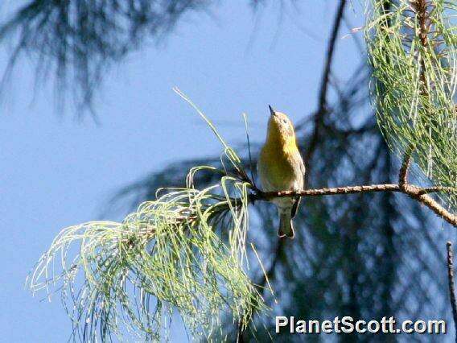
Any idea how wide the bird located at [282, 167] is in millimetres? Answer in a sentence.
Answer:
The real width of the bird located at [282, 167] is roughly 40 millimetres.
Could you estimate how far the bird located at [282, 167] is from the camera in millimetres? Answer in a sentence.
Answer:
The camera is separated from the bird located at [282, 167] by 1164 millimetres.
